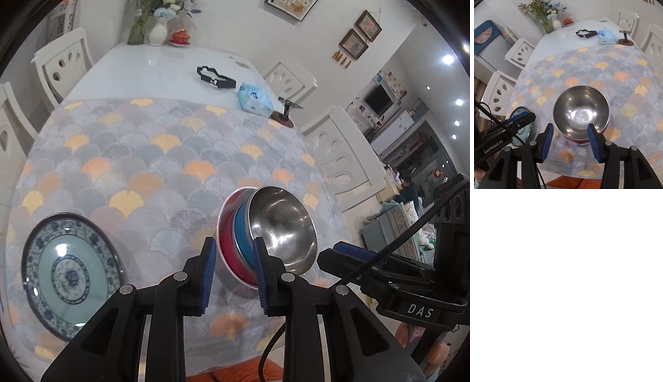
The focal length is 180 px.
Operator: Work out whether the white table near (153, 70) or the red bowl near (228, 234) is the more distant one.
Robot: The white table.
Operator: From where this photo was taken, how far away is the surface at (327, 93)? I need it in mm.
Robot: 1206 mm.
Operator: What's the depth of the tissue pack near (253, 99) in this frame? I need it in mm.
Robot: 484 mm.
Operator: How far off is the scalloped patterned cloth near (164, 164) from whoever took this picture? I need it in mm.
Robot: 303 mm.
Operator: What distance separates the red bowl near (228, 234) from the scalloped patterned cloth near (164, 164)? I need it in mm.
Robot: 187 mm.
